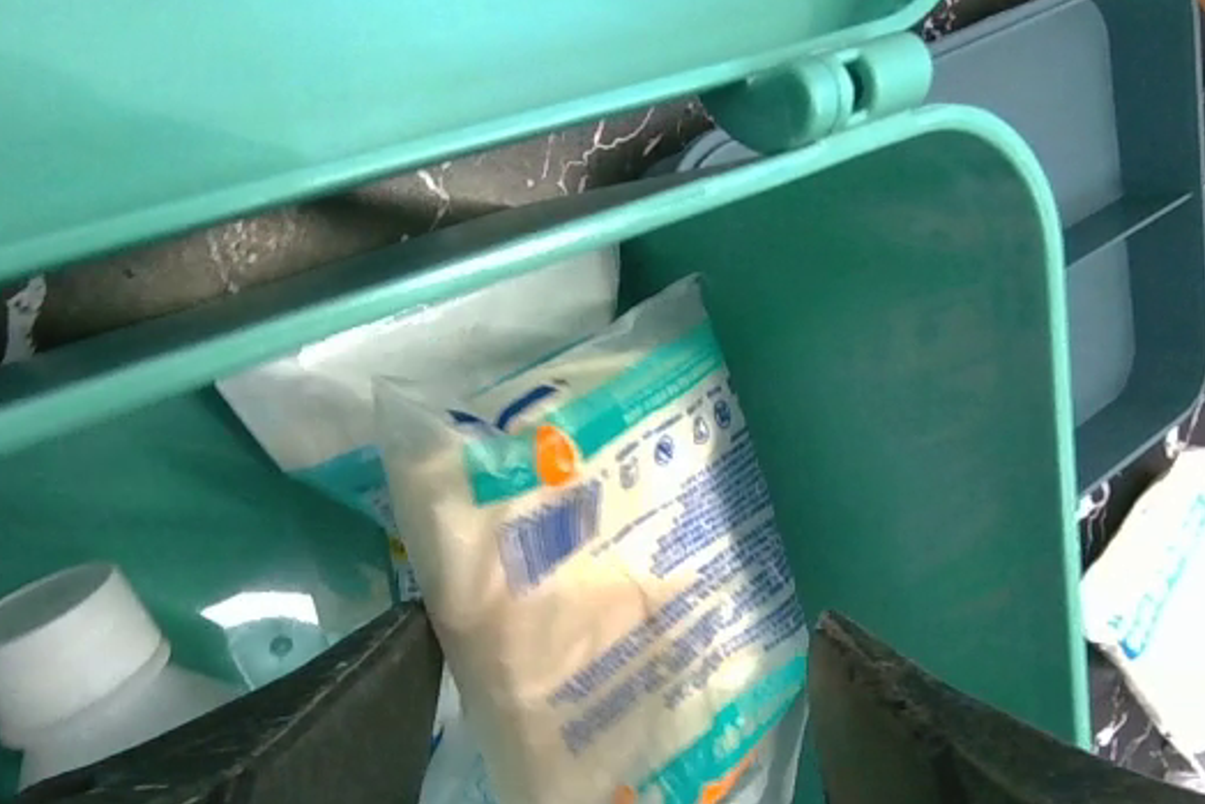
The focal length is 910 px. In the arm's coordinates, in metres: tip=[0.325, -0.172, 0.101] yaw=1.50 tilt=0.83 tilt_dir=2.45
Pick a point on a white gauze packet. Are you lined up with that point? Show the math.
White gauze packet: pixel (584, 503)
Going straight down, the gripper lands at: (619, 630)
Gap right in the image ~ -0.007 m
Gap up in the image ~ 0.022 m
Image right, in the arm's axes = (cos(yaw), sin(yaw)) = (cos(1.50), sin(1.50)) = (0.071, 0.997)
Image up, in the arm's axes = (-sin(yaw), cos(yaw)) = (-0.997, 0.071)
Move = gap right * image right + gap up * image up = -0.007 * (0.071, 0.997) + 0.022 * (-0.997, 0.071) = (-0.022, -0.005) m
Goal = tip + move = (0.325, -0.172) + (-0.022, -0.005) = (0.303, -0.177) m
Length of the move = sqrt((-0.022)**2 + (-0.005)**2) = 0.023 m
Lined up (within 0.02 m)? 0.023 >= 0.02, so no
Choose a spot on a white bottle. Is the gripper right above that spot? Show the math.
White bottle: pixel (61, 660)
Going straight down, the gripper lands at: (619, 630)
Gap right in the image ~ -0.080 m
Gap up in the image ~ -0.005 m
Image right, in the arm's axes = (cos(yaw), sin(yaw)) = (cos(1.50), sin(1.50)) = (0.071, 0.997)
Image up, in the arm's axes = (-sin(yaw), cos(yaw)) = (-0.997, 0.071)
Move = gap right * image right + gap up * image up = -0.080 * (0.071, 0.997) + (-0.005) * (-0.997, 0.071) = (-0.001, -0.080) m
Goal = tip + move = (0.325, -0.172) + (-0.001, -0.080) = (0.324, -0.252) m
Length of the move = sqrt((-0.001)**2 + (-0.080)**2) = 0.080 m
Lined up (within 0.02 m)? 0.080 >= 0.02, so no
